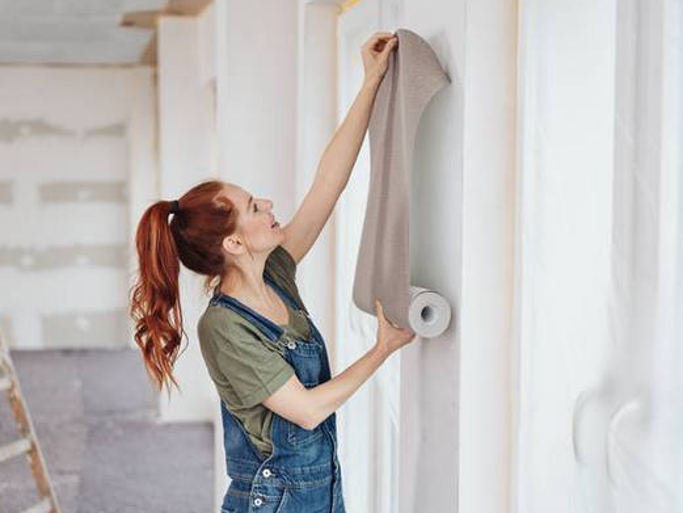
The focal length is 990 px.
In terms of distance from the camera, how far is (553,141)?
61.5 inches

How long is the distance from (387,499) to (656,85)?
1.74 m

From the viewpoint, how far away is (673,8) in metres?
1.26

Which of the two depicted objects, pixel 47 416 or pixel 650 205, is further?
pixel 47 416

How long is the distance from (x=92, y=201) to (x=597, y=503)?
819 centimetres

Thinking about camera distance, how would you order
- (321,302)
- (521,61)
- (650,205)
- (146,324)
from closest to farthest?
(650,205), (521,61), (146,324), (321,302)

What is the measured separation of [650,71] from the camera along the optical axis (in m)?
1.30

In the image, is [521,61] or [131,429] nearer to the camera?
[521,61]

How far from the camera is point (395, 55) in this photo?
1.84 metres

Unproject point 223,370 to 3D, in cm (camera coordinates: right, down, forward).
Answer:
(-23, 22, 192)

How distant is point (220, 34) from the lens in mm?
3493

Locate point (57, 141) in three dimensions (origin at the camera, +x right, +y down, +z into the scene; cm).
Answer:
(-261, -106, 909)

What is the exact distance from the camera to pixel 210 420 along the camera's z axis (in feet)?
21.5

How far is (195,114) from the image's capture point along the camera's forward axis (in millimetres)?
6774

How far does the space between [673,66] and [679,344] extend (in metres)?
0.35

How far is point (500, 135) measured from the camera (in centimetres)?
168

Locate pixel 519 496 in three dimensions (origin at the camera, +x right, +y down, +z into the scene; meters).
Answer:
(0.30, 0.41, 1.69)

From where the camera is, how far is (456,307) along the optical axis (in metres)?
1.71

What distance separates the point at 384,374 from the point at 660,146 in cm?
148

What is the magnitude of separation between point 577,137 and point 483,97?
21cm

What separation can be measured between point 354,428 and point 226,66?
4.39 feet

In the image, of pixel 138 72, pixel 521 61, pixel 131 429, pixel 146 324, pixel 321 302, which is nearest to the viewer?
pixel 521 61

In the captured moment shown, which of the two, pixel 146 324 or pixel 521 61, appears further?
pixel 146 324
